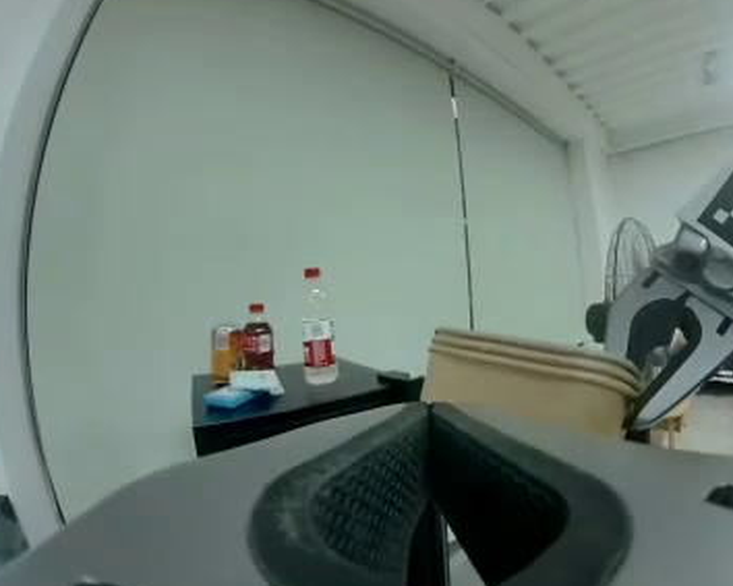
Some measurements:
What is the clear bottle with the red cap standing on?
The clear bottle is standing on a black, flat-topped surface.
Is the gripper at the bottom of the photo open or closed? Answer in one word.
Closed
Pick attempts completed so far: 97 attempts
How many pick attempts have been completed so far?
97 attempts have been completed so far.
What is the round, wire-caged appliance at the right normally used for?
It is a fan, normally used for blowing air to cool people or a room.
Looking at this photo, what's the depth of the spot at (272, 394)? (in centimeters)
~53.6 centimeters
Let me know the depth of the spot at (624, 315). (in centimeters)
~18.2 centimeters
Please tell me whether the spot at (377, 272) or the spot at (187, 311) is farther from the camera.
the spot at (377, 272)
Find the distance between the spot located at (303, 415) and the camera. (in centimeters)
~48.2 centimeters
